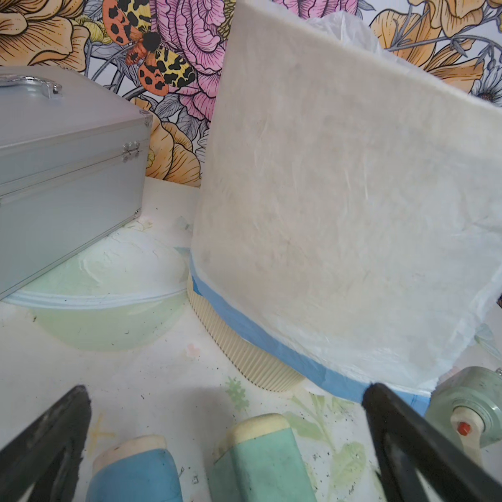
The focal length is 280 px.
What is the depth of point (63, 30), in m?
0.420
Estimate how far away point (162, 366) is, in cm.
30.7
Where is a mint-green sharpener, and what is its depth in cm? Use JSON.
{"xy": [258, 471], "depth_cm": 19.5}
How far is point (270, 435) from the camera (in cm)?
21.2
